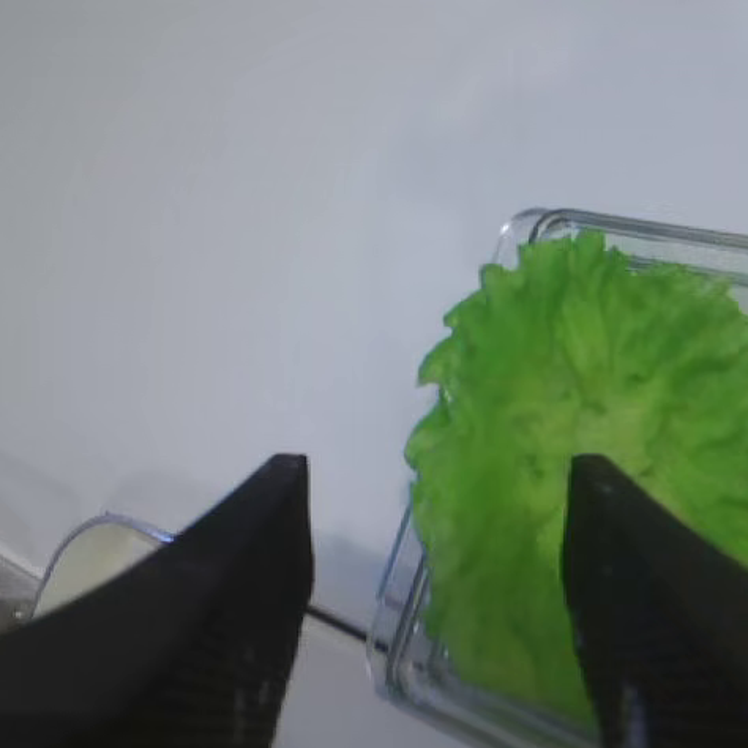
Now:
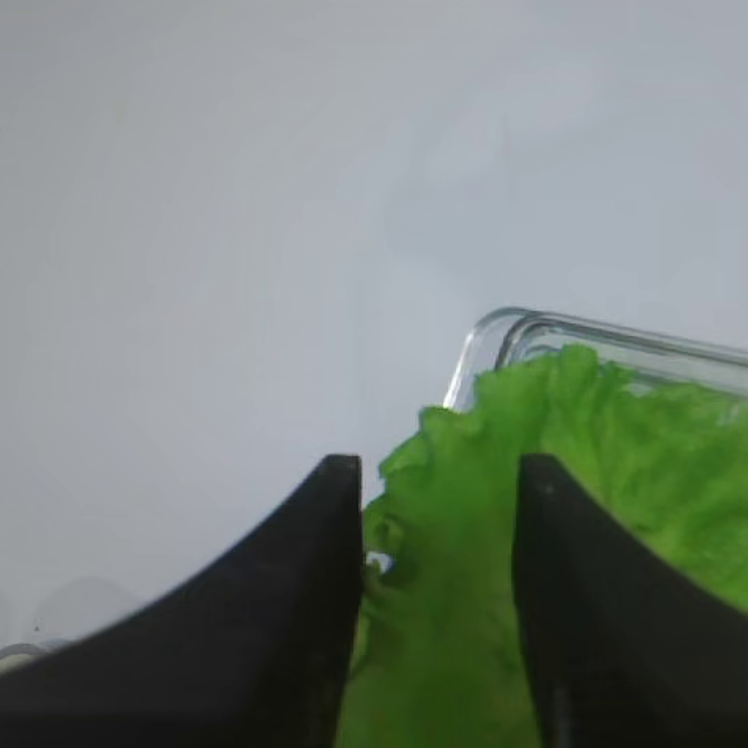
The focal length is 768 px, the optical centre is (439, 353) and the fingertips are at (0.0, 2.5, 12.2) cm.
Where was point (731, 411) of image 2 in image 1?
[705, 285]
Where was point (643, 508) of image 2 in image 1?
[637, 362]
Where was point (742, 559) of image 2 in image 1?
[712, 401]
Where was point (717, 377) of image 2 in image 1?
[695, 258]
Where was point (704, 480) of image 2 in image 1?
[683, 340]
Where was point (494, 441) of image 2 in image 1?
[531, 296]
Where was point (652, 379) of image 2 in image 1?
[646, 261]
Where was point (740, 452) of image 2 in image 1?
[711, 318]
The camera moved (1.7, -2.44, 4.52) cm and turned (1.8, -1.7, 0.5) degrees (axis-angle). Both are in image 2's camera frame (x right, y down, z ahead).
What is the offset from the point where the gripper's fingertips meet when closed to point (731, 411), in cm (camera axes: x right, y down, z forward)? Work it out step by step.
In image 1: (705, 285)
Lens distortion: small
Without the rotation = (705, 285) rotated by (-1.8, 1.7, -0.5) degrees = (730, 306)
Parallax in y = 306 - 411 = -105 px
Pixels from centre = 306 - 353 = -47 px
Depth = (focal length × move down - pixels from centre × move ahead) / parallax = (768 × (-2.44) - (-47) × 4.52) / (-105) = (-1873.92 - (-212.44)) / (-105) = -1661.48 / (-105) = 15.8 cm
Right of the camera = (x - centre x) × depth / focal length = (731 - 439) × 15.8 / 768 = 6.0 cm
Down from the camera = (y - centre y) × depth / focal length = (411 - 353) × 15.8 / 768 = 1.2 cm
From the fingertips = (right, down, depth) - fingertips = (6.0, 1.2, 15.8) - (0.0, 2.5, 12.2) = (6.0, -1.3, 3.6) cm
Between the fingers? no
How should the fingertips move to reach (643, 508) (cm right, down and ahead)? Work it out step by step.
In image 1: (637, 362)
Lens distortion: small
Without the rotation = (637, 362) rotated by (-1.8, 1.7, -0.5) degrees = (662, 384)
Parallax in y = 384 - 508 = -124 px
Pixels from centre = 384 - 353 = 31 px
Depth = (focal length × move down - pixels from centre × move ahead) / parallax = (768 × (-2.44) - 31 × 4.52) / (-124) = (-1873.92 - 140.12) / (-124) = -2014.04 / (-124) = 16.2 cm
Right of the camera = (x - centre x) × depth / focal length = (643 - 439) × 16.2 / 768 = 4.3 cm
Down from the camera = (y - centre y) × depth / focal length = (508 - 353) × 16.2 / 768 = 3.3 cm
From the fingertips = (right, down, depth) - fingertips = (4.3, 3.3, 16.2) - (0.0, 2.5, 12.2) = (4.3, 0.8, 4.0) cm
Between the fingers? no
